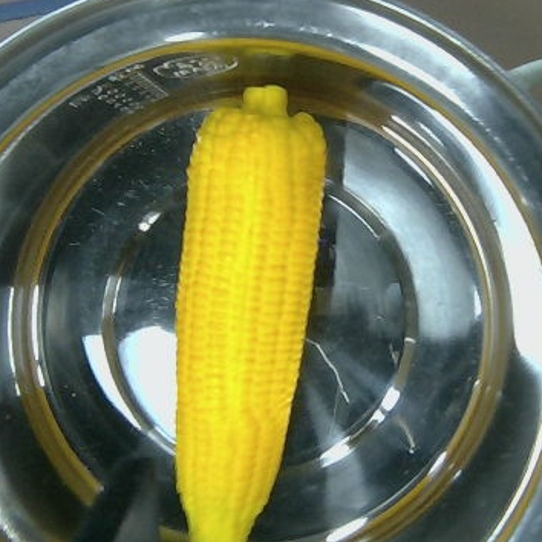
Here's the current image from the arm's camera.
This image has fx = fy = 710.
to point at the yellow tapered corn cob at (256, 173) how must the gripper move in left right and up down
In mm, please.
Move 33mm to the left and 63mm up.
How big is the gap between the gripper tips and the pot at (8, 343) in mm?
I'd put it at 169mm.
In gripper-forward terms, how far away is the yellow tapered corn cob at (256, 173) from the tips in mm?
Estimated 90mm.
